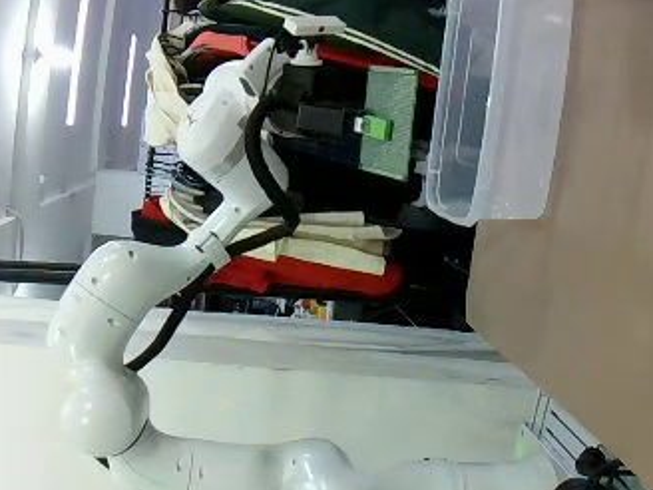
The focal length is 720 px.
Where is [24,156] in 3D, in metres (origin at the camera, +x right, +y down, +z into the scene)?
(-1.953, -0.614, 4.390)

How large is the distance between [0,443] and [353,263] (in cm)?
120.8

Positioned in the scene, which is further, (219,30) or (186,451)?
(219,30)

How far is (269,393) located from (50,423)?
0.663 m

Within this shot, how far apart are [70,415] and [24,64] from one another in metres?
3.837

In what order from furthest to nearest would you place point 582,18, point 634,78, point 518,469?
point 518,469 > point 582,18 > point 634,78

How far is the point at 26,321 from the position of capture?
2169mm

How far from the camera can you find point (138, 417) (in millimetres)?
902

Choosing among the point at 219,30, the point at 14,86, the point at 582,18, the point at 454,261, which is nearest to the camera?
the point at 582,18

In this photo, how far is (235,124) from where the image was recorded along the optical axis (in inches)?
34.74

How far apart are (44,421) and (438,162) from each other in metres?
1.534

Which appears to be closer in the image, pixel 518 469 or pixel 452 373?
pixel 518 469

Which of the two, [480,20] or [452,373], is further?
[452,373]

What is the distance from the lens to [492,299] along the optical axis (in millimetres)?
991

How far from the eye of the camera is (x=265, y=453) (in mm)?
967

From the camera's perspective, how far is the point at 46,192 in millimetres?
4974

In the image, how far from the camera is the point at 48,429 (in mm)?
1971

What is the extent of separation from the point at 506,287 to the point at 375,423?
1.231 metres

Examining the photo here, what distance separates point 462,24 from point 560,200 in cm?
28.7

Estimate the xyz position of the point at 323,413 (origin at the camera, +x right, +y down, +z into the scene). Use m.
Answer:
(-0.008, 0.489, 2.055)

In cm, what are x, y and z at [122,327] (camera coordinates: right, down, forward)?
(-26.9, 10.6, 91.7)

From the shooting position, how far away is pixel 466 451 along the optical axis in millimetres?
2131

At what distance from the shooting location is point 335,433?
206.6 centimetres
